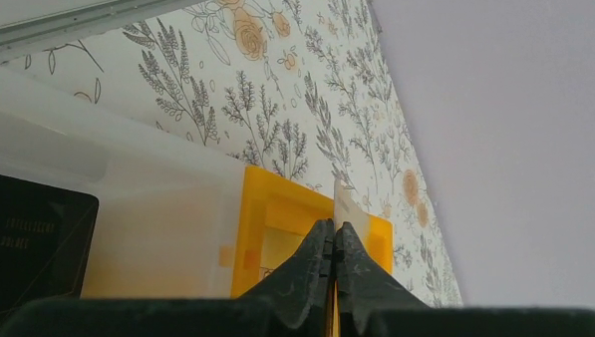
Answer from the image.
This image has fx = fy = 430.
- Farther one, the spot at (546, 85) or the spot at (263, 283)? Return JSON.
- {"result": "spot at (546, 85)"}
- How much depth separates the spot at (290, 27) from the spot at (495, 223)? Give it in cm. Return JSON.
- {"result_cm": 15.5}
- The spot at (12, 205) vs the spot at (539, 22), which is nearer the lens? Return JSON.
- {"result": "spot at (12, 205)"}
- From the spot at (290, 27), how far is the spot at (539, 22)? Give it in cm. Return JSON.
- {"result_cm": 22.1}
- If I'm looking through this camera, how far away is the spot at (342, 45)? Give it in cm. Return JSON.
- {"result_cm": 37.9}
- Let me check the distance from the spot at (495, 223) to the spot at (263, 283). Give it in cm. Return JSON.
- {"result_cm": 45.8}
